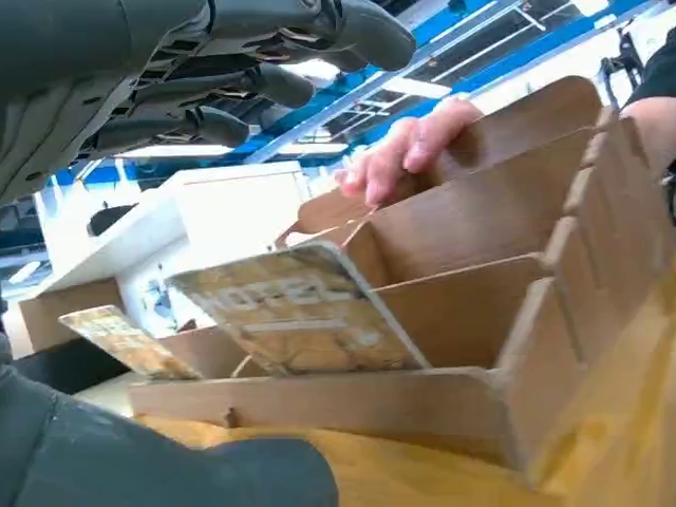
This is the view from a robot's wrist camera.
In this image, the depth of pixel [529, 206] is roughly 6.9 inches.
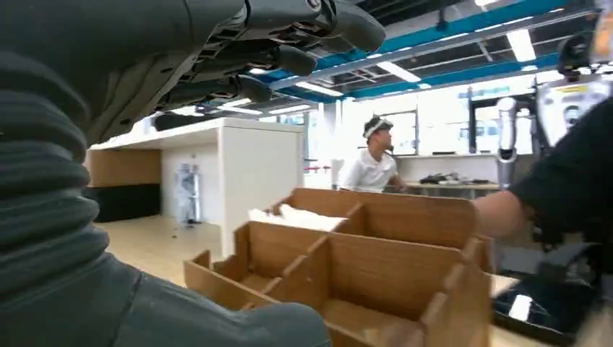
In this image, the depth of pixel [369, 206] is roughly 10.6 inches.
